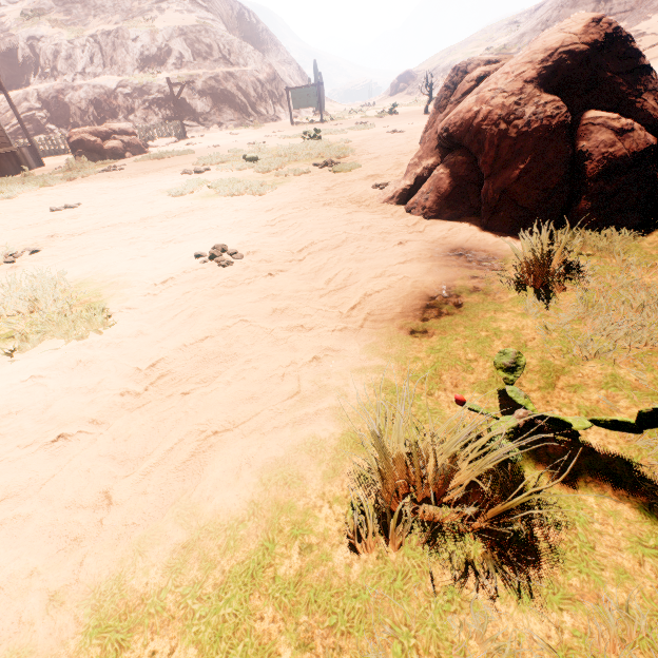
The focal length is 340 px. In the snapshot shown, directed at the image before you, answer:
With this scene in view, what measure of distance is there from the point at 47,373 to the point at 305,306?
1.82m

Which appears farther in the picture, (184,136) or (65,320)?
(184,136)

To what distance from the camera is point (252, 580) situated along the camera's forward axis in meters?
1.14

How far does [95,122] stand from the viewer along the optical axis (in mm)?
21216

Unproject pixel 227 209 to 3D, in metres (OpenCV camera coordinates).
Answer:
(-1.69, -1.99, 5.57)

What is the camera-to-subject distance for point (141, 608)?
1.11m

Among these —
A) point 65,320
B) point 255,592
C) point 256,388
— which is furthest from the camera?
point 65,320

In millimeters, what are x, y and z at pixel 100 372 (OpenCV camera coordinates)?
(-1519, 290, 2241)

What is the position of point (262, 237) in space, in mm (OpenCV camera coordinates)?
(-827, -1126, 4146)

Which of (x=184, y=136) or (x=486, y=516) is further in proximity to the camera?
(x=184, y=136)

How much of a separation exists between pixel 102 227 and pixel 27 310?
113 inches

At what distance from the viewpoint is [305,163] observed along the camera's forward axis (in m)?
8.87

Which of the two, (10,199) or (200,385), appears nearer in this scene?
(200,385)

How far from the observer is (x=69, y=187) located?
890cm

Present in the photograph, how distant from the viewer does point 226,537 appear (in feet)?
4.17

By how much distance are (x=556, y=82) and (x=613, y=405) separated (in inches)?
129

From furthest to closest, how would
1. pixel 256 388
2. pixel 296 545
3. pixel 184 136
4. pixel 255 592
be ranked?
pixel 184 136, pixel 256 388, pixel 296 545, pixel 255 592

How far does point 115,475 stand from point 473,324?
7.10 ft

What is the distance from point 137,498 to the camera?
4.75ft

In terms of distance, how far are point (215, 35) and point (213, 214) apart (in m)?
30.5

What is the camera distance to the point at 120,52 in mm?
24370

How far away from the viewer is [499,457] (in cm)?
113

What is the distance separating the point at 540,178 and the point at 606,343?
6.74 ft
